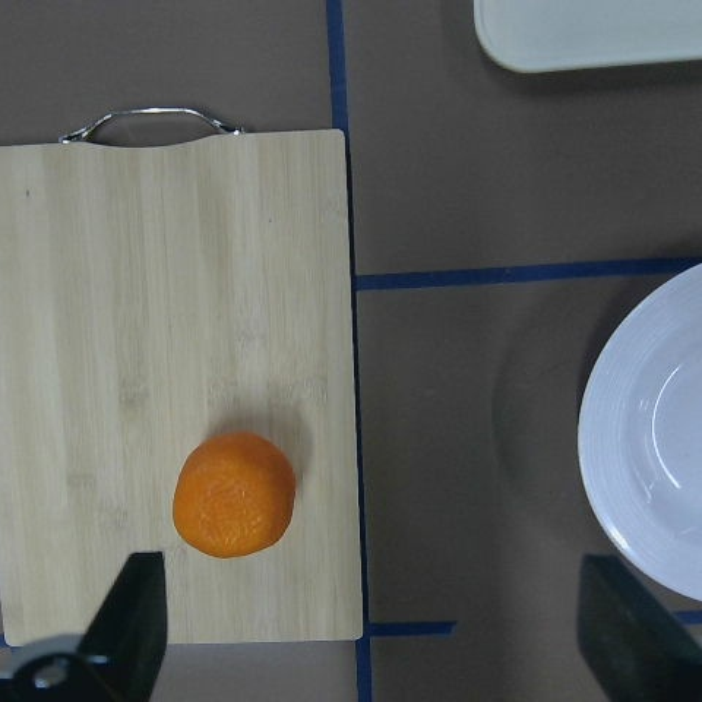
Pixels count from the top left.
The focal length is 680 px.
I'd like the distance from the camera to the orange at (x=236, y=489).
Around 37.3 centimeters.
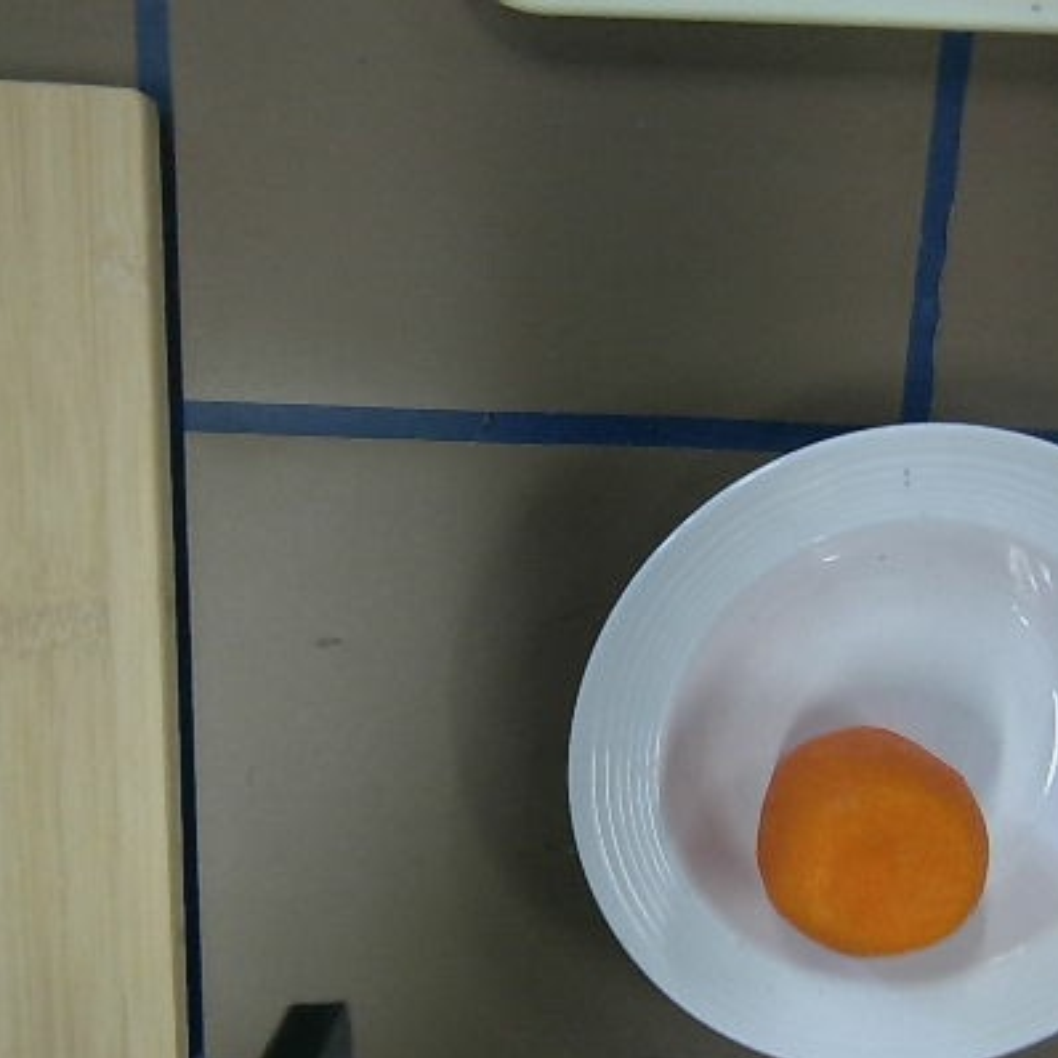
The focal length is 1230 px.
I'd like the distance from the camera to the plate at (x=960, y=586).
Around 40.0 centimeters.
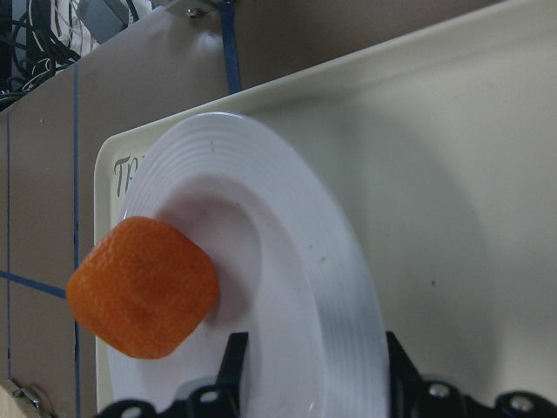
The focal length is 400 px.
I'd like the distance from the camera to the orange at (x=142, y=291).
Around 18.7 centimeters.
